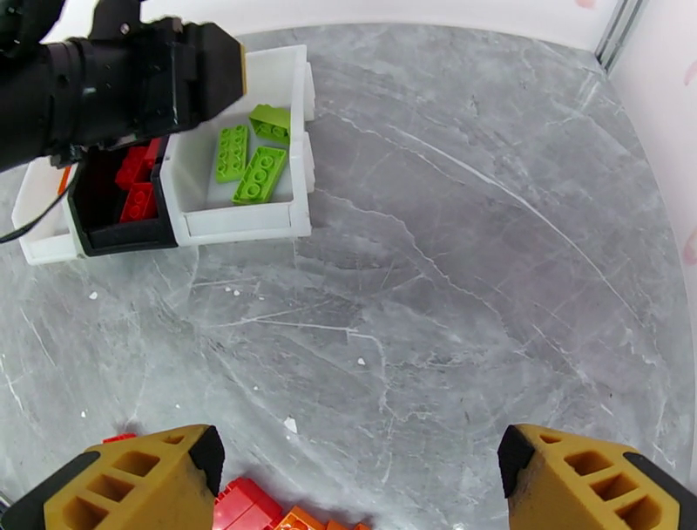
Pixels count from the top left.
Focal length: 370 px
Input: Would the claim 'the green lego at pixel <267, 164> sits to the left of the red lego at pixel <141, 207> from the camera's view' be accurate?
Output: no
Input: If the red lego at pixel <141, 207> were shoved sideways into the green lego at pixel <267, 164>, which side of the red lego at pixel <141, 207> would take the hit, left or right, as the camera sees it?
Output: right
